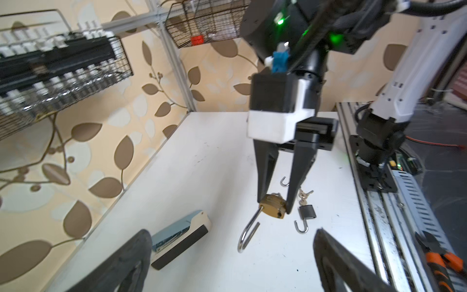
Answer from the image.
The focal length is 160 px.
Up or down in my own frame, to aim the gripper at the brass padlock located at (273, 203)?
down

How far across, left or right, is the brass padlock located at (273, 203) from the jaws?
5.0cm right

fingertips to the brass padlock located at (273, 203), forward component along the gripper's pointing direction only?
8.2cm

